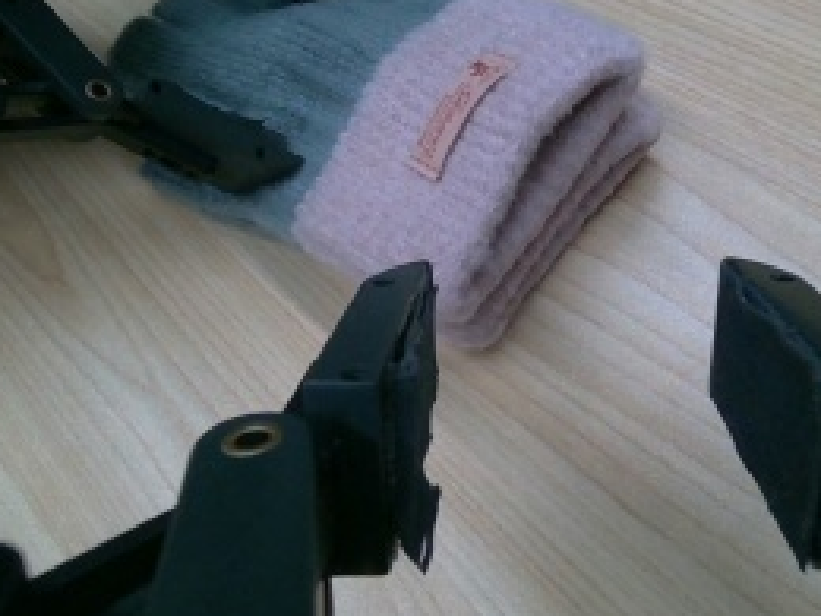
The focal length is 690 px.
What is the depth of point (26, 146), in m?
0.221
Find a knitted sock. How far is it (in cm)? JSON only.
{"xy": [446, 90], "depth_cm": 15.2}
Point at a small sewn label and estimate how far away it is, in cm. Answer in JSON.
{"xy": [491, 67], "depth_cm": 15.1}
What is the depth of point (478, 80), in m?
0.150
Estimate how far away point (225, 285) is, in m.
0.185
